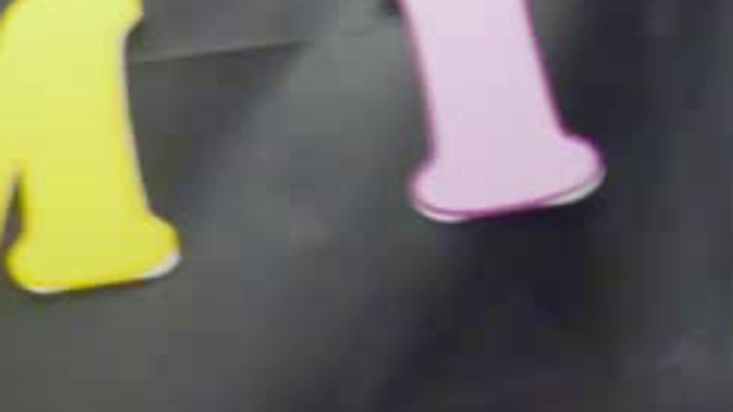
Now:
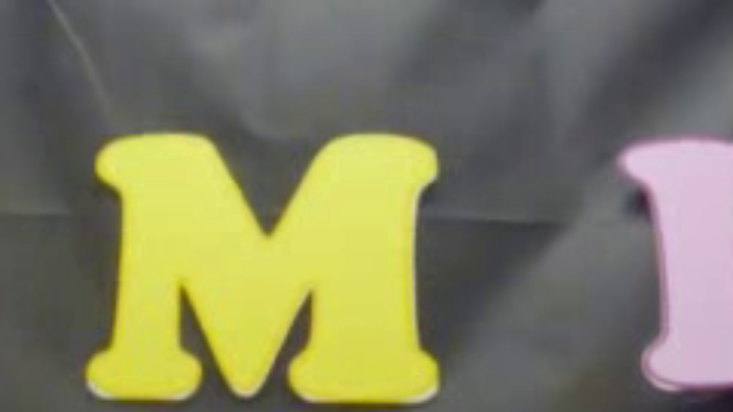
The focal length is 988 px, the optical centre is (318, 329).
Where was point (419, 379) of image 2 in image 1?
[156, 249]
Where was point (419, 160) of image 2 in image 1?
[120, 0]
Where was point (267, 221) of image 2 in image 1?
out of view
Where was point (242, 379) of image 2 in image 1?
out of view
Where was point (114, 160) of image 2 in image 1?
out of view
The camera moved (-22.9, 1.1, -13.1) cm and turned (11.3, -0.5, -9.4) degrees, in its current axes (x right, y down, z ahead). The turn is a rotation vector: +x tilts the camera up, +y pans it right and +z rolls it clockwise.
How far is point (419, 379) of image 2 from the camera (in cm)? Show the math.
Same point in image 1: (156, 249)
Lens distortion: too large to triangulate
Depth: about 94.7 cm
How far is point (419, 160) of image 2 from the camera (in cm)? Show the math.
Same point in image 1: (120, 0)
Lens distortion: too large to triangulate
Depth: about 99.6 cm
